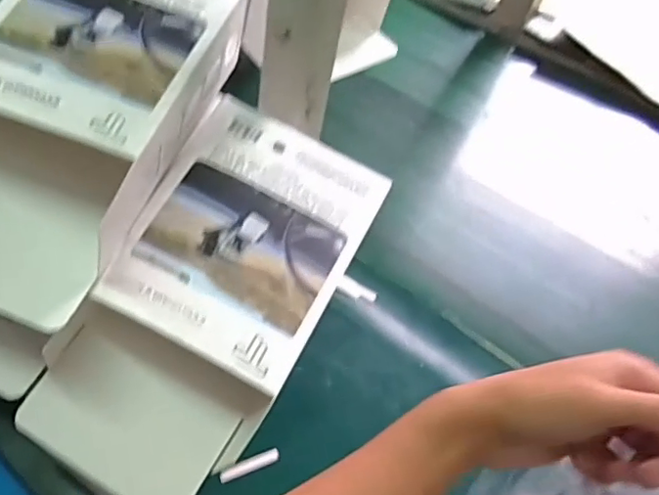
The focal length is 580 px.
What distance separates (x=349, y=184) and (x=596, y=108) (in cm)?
45.5

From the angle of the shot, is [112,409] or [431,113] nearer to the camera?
[112,409]

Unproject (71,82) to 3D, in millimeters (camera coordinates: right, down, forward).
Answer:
(-147, -94, 320)

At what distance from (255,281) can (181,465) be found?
0.126 meters

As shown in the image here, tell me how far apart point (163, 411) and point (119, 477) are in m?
0.050

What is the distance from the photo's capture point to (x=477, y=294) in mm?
562

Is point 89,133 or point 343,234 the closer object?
point 89,133

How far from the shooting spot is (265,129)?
410mm

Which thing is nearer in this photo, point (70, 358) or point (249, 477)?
point (70, 358)

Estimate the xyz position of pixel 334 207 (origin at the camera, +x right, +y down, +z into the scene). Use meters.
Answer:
(0.000, -0.024, 0.390)

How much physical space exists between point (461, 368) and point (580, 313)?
0.483 feet

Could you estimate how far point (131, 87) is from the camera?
0.327m

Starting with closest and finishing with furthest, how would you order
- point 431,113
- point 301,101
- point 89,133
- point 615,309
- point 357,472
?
point 89,133 → point 357,472 → point 301,101 → point 615,309 → point 431,113

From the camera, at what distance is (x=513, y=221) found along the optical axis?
611mm

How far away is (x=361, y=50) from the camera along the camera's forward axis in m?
0.640

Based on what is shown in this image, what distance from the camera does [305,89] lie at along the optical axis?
16.89 inches

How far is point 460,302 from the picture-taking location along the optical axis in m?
0.551

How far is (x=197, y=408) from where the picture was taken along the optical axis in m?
0.364

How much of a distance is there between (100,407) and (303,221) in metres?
0.180

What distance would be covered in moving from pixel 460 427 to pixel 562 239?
318mm

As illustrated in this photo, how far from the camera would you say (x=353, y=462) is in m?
0.343

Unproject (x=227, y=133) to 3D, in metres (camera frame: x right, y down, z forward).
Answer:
(-0.071, -0.076, 0.398)

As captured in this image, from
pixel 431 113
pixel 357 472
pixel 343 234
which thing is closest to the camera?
pixel 357 472
